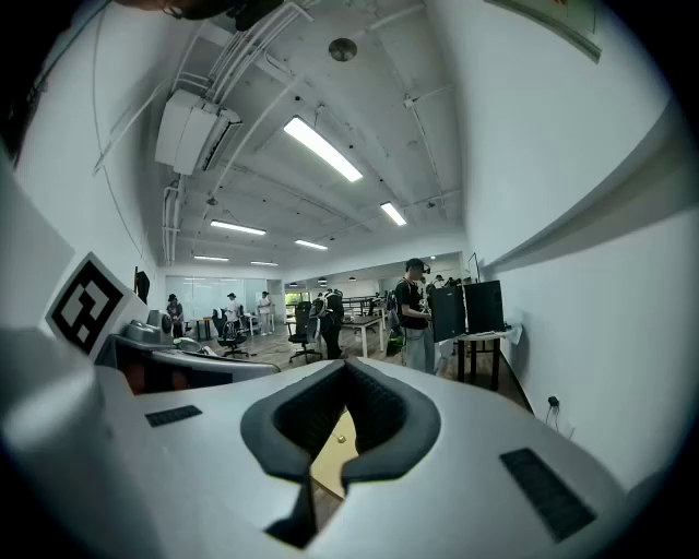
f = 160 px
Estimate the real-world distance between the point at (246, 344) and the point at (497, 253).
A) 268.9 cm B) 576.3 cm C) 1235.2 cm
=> B)
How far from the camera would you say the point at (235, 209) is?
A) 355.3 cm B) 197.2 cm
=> A)
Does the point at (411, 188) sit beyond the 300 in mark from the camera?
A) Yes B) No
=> B)
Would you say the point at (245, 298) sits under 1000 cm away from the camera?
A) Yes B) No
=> A)
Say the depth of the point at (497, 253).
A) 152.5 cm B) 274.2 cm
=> A)
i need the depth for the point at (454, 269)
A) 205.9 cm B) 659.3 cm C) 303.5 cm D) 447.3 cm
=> D)
